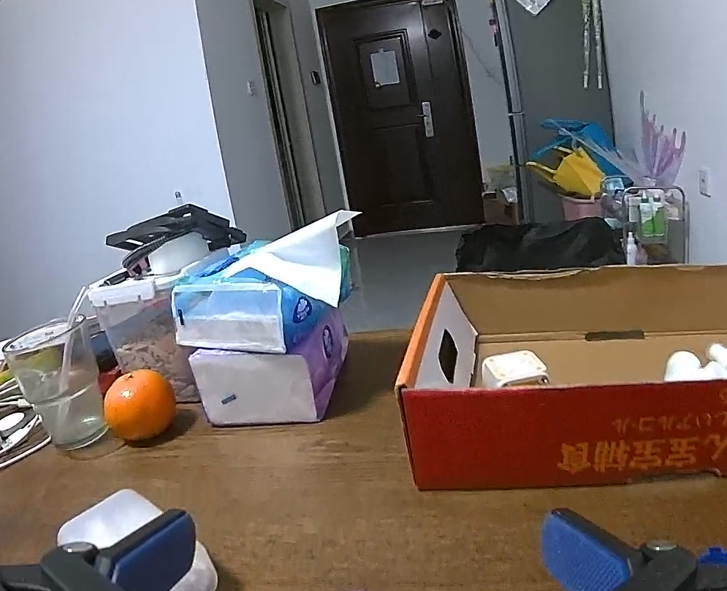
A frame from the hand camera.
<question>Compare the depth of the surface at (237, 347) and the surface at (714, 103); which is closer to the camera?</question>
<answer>surface at (237, 347)</answer>
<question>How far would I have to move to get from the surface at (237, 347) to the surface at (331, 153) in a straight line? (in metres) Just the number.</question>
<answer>4.31</answer>
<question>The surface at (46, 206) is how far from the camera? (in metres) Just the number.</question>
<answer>2.84</answer>
